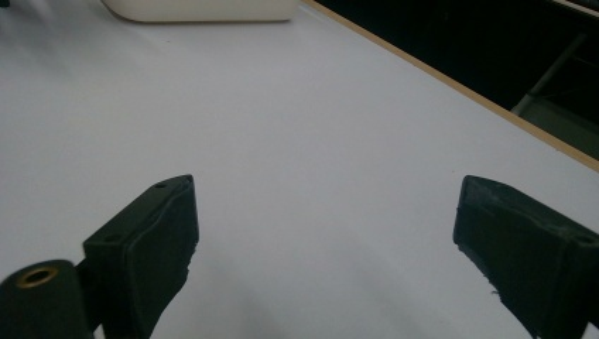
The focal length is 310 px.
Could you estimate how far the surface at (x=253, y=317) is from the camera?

13.6 centimeters.

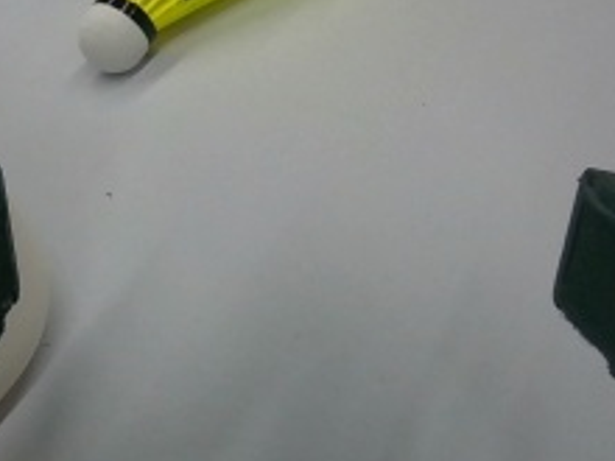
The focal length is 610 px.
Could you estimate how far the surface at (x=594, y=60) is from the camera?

20.6 centimeters.

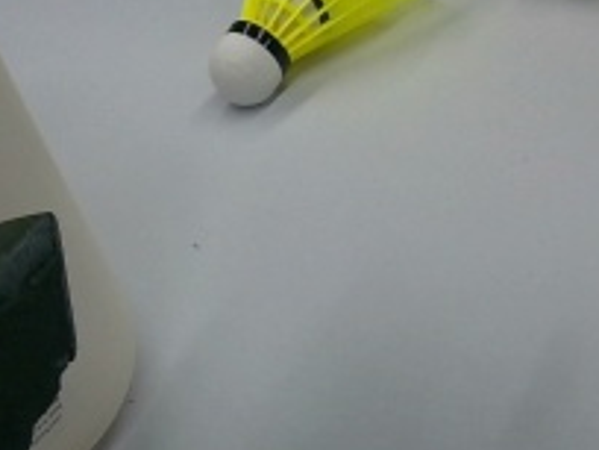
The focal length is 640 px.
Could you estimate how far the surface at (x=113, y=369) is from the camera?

14.6 centimeters.

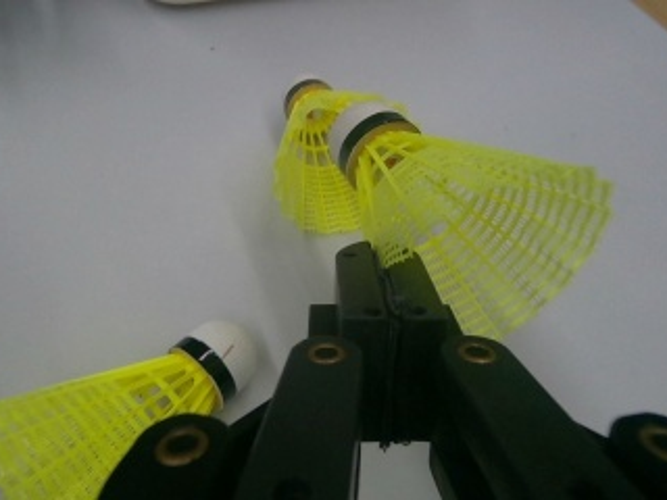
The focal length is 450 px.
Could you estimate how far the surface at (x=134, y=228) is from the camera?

19.8 centimeters.

